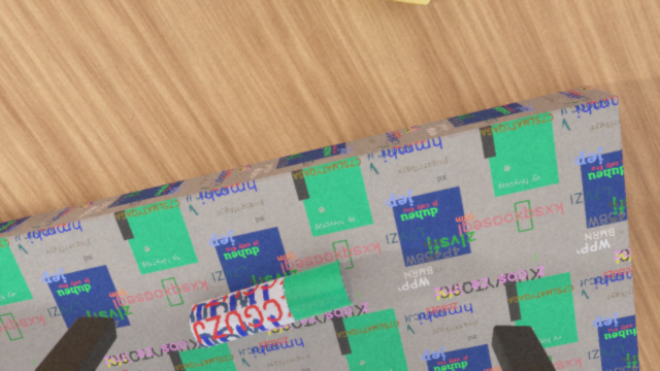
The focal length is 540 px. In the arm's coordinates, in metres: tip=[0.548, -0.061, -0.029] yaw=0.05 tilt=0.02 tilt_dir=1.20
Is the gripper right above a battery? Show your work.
Battery: pixel (271, 304)
Where the gripper would land: (304, 315)
Gap right in the image ≈ -0.010 m
Gap up in the image ≈ 0.004 m
Image right, in the arm's axes = (cos(yaw), sin(yaw)) = (cos(0.05), sin(0.05)) = (0.999, 0.050)
Image up, in the arm's axes = (-sin(yaw), cos(yaw)) = (-0.050, 0.999)
Move = gap right × image right + gap up × image up = -0.010 × (0.999, 0.050) + 0.004 × (-0.050, 0.999) = (-0.010, 0.003) m
New position = tip + move = (0.548, -0.061) + (-0.010, 0.003) = (0.538, -0.058) m
Length of the move = √((-0.010)² + 0.003²) = 0.010 m
Lined up (within 0.02 m)? 0.010 < 0.02, so yes
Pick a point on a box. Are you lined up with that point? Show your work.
Box: pixel (398, 234)
Where the gripper would land: (304, 315)
Gap right in the image ≈ 0.029 m
Gap up in the image ≈ 0.022 m
Image right, in the arm's axes = (cos(yaw), sin(yaw)) = (cos(0.05), sin(0.05)) = (0.999, 0.050)
Image up, in the arm's axes = (-sin(yaw), cos(yaw)) = (-0.050, 0.999)
Move = gap right × image right + gap up × image up = 0.029 × (0.999, 0.050) + 0.022 × (-0.050, 0.999) = (0.028, 0.023) m
New position = tip + move = (0.548, -0.061) + (0.028, 0.023) = (0.576, -0.038) m
Length of the move = √(0.028² + 0.023²) = 0.036 m
Lined up (within 0.02 m)? 0.036 ≥ 0.02, so no
